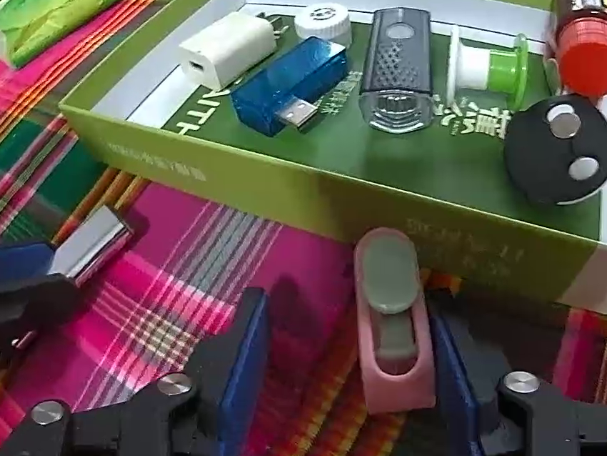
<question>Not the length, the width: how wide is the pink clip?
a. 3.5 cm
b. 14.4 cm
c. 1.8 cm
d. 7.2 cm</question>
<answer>c</answer>
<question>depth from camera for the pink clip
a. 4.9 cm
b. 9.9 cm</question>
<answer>b</answer>
